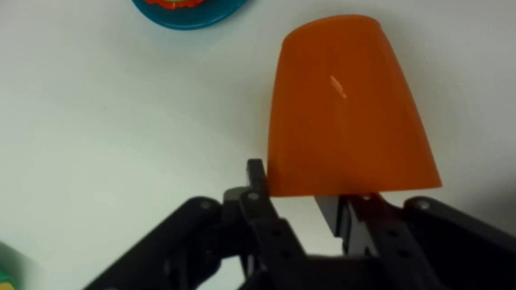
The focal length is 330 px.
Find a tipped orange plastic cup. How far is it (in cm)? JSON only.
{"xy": [347, 109], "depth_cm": 13.7}
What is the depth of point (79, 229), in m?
0.248
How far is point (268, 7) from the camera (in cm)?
20.9
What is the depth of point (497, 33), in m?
0.185
